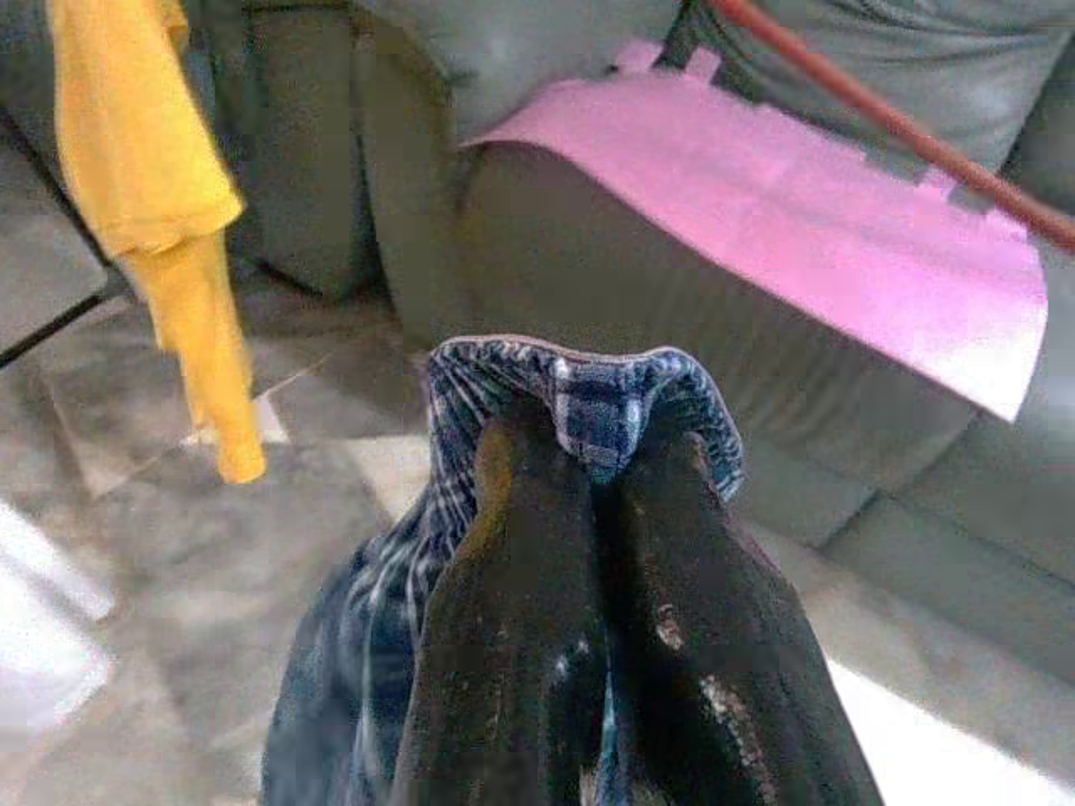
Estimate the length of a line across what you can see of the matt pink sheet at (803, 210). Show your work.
Physical span ≈ 51.4 cm
Edge pixels: (561, 82), (1042, 337)
Span in pixels = √((1042 − 561)² + (337 − 82)²) = 544 px
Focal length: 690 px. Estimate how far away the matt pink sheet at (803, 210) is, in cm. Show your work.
Depth = focal length × physical span / span in pixels = 690 × 51.4 / 544 = 65.2 cm
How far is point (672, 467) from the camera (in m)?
0.07
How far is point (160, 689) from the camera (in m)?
0.71
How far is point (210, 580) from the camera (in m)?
0.79
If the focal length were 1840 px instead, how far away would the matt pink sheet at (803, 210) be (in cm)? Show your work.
Depth = focal length × physical span / span in pixels = 1840 × 51.4 / 544 = 173.9 cm
